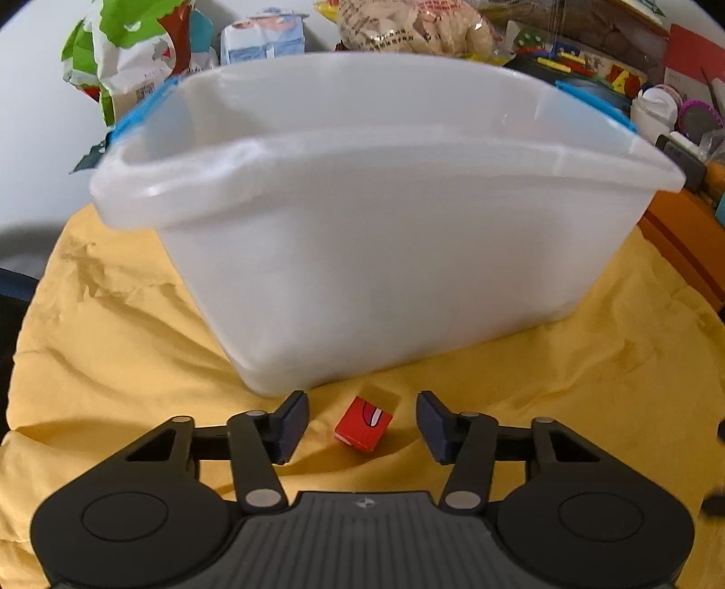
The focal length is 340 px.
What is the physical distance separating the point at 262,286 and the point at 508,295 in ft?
0.400

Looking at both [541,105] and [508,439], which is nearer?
[508,439]

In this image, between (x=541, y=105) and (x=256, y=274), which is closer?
(x=256, y=274)

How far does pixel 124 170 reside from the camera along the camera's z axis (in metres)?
0.062

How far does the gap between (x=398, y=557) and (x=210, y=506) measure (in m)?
0.038

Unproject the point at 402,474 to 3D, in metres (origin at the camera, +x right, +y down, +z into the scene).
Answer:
(0.019, 0.071, 0.145)

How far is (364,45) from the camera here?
0.330 m

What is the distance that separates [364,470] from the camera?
14.3cm

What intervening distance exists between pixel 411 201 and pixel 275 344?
0.081 meters

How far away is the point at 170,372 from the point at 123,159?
13.2 cm

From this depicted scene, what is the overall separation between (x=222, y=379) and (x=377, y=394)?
8.5 centimetres

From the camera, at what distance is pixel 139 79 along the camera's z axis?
0.842ft

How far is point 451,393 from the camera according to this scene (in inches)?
6.95

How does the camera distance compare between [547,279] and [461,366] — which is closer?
[547,279]

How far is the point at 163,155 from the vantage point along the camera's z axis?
0.327 feet

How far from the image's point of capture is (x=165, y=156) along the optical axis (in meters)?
0.101

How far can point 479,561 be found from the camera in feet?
0.143

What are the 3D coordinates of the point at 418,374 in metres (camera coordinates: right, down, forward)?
(0.032, 0.029, 0.185)

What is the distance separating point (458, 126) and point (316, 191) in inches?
8.86

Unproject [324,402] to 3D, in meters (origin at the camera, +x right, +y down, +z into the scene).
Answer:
(-0.019, 0.042, 0.170)

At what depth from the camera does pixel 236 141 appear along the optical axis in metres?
0.201

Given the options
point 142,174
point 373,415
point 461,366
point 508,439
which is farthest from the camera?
point 461,366

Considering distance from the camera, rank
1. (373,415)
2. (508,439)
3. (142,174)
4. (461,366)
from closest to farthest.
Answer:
(142,174)
(508,439)
(373,415)
(461,366)
